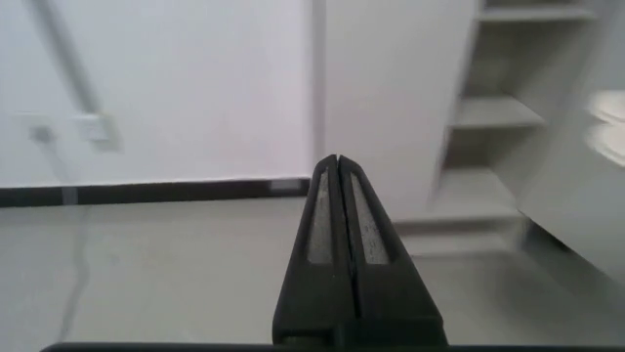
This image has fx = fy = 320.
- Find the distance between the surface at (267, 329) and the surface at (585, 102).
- 63.2 centimetres
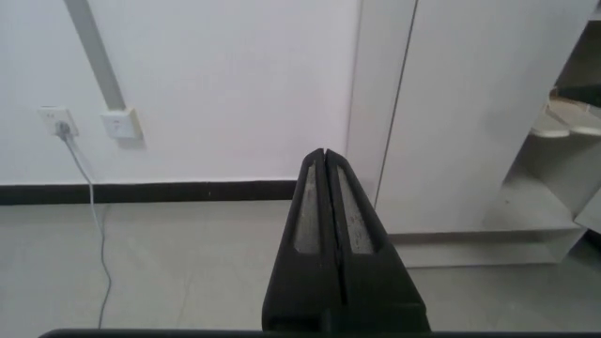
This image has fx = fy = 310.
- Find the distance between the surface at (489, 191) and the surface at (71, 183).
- 87.1 centimetres
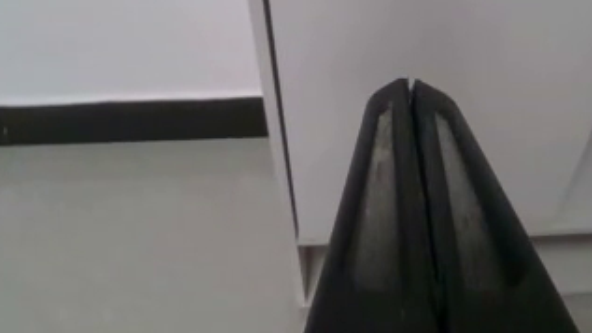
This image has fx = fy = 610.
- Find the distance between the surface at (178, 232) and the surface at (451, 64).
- 37.6 centimetres
